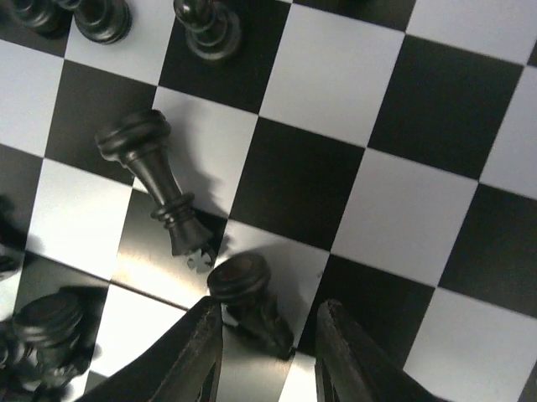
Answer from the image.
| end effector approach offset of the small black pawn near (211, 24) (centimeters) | 1.9 |
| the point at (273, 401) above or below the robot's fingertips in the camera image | below |
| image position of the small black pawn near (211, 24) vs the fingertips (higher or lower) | higher |
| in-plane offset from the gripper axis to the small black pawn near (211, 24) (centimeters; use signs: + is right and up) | -1.5, 7.4 |
